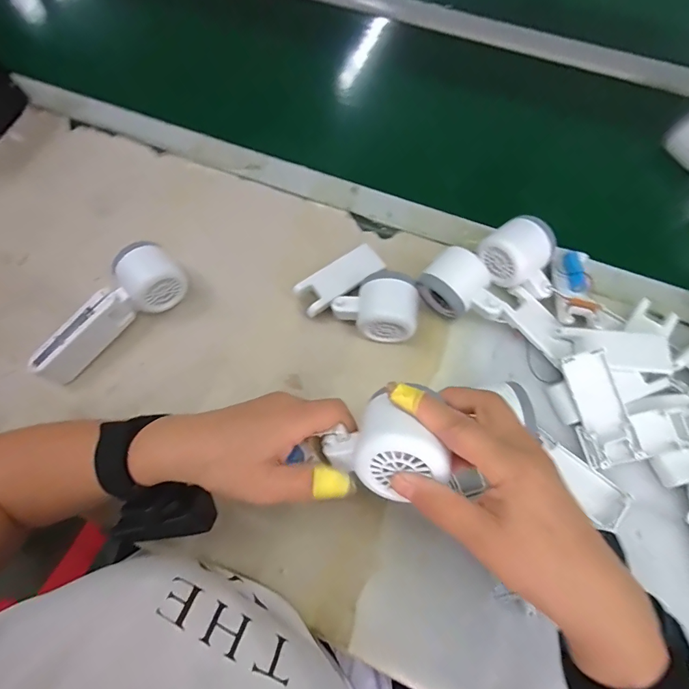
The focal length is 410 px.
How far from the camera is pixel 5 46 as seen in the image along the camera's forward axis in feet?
3.61

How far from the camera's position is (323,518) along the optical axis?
1.247 feet

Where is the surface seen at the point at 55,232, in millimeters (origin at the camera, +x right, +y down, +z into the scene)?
(-338, -131, 482)

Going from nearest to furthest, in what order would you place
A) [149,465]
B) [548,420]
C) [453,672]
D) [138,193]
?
[149,465], [453,672], [548,420], [138,193]

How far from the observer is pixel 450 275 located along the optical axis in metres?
0.41

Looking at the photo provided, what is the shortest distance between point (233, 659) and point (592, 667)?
0.19 meters

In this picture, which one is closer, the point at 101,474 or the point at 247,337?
the point at 101,474

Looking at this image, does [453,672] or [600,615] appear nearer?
[600,615]

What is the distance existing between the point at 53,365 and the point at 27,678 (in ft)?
0.96

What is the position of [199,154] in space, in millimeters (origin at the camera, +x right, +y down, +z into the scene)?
(-185, -244, 526)

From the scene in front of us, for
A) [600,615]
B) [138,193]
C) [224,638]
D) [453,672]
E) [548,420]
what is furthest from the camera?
[138,193]

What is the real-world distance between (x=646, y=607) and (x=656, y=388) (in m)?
0.24

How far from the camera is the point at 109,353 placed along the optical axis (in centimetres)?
43.2

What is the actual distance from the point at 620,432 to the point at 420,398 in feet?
0.81

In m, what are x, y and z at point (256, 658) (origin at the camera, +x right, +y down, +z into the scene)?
(-0.051, 0.182, 0.238)

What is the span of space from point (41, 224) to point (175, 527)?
405 mm

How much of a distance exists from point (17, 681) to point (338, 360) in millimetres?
311

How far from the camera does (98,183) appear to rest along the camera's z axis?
1.662 feet

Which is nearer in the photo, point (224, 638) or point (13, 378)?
point (224, 638)

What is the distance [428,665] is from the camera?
333 mm

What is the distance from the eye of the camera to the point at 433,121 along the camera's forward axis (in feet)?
2.00

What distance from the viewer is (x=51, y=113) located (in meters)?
0.53

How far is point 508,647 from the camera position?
0.33 meters
